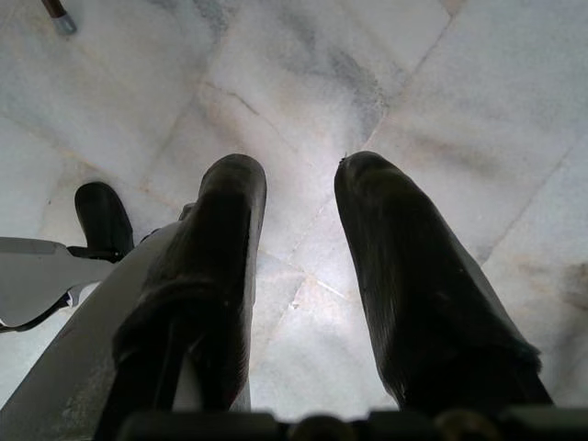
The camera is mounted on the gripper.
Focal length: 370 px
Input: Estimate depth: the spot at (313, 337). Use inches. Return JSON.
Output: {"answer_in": 27.4}
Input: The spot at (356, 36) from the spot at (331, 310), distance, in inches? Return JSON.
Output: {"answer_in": 19.0}
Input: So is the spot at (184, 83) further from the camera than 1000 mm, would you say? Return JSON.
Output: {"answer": false}
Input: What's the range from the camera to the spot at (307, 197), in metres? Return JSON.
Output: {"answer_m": 0.649}
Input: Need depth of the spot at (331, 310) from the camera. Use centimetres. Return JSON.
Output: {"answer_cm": 69.0}
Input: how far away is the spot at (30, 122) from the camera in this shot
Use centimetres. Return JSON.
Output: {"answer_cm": 58.2}
